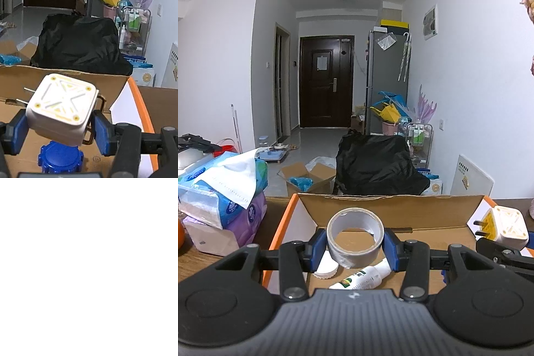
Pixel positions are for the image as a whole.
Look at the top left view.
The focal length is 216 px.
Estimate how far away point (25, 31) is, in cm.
300.6
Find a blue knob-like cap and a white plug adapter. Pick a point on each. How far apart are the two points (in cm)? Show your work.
Blue knob-like cap: at (60, 157), depth ~ 22.7 cm
White plug adapter: at (63, 109), depth ~ 12.8 cm
Gap across the image ~ 7.8 cm
Depth gap = 22.7 - 12.8 = 9.9 cm
Distance = sqrt(gap across the image**2 + depth gap**2) = sqrt(7.8**2 + 9.9**2) = 12.6 cm
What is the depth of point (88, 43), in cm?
134.5
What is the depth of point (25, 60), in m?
1.70
